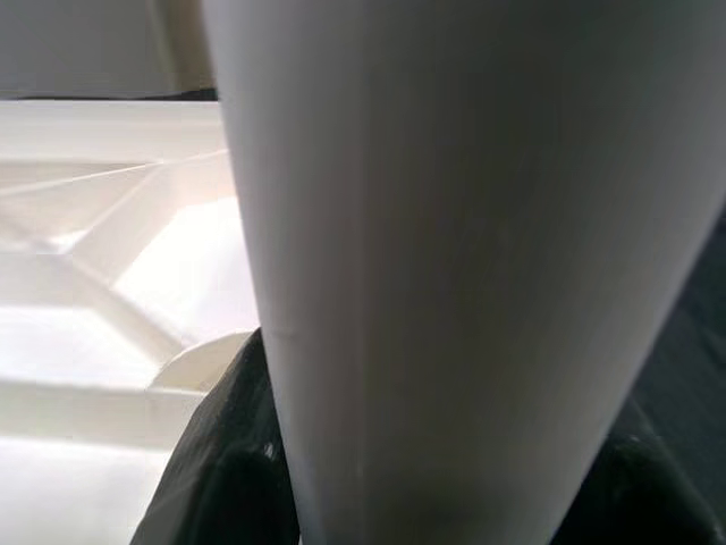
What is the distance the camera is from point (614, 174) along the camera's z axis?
48mm

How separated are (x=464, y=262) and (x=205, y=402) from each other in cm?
4.4

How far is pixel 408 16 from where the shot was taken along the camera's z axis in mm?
40

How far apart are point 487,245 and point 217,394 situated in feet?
0.142

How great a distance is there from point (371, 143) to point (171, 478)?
4.8cm

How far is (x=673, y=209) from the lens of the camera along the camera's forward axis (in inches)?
2.29

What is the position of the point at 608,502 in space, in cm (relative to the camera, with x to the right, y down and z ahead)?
(3.2, 3.0, 5.9)

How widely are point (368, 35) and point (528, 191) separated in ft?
0.071

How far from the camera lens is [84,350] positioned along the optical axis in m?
0.152

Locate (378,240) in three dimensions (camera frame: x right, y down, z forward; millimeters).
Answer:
(2, -3, 50)

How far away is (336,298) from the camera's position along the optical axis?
55mm

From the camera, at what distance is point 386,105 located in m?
0.044

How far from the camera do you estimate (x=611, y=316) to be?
0.063 metres

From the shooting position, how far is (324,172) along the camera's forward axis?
49 mm

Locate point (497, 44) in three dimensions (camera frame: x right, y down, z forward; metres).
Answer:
(0.012, -0.020, 0.041)

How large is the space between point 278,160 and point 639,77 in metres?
0.038

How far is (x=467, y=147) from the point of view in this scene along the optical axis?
4.5cm
